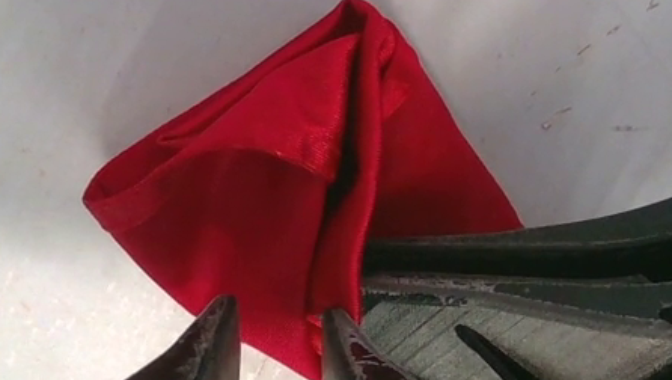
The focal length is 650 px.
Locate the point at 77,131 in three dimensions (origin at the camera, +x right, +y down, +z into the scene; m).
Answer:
(-0.058, -0.013, 0.143)

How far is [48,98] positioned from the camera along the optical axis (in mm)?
138

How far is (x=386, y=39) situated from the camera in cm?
15.1

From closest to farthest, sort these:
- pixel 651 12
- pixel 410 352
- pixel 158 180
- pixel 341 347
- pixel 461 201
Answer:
pixel 341 347
pixel 158 180
pixel 410 352
pixel 461 201
pixel 651 12

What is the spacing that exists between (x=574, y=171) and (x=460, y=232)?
2.23 inches

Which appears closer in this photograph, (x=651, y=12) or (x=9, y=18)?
(x=9, y=18)

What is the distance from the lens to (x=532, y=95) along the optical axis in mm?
198

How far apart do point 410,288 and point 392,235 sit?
0.95 inches

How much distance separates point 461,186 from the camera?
17.9 centimetres

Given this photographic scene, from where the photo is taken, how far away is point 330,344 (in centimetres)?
11.4

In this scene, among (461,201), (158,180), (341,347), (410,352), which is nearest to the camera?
(341,347)

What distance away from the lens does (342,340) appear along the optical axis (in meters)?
0.117

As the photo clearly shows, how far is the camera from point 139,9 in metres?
0.141

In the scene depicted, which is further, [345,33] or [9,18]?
[345,33]

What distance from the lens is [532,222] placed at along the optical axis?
0.217 metres

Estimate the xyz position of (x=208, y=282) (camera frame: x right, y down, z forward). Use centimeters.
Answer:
(-3.0, 2.2, 14.9)

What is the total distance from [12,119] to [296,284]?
0.072 m

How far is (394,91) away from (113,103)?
0.066m

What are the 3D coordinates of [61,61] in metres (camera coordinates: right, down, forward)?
(-0.059, -0.028, 0.136)

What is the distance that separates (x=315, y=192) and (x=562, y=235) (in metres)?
0.067

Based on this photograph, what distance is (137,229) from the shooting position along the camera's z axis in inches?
5.56

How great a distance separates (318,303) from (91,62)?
7.4 centimetres

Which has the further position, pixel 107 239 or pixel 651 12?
pixel 651 12
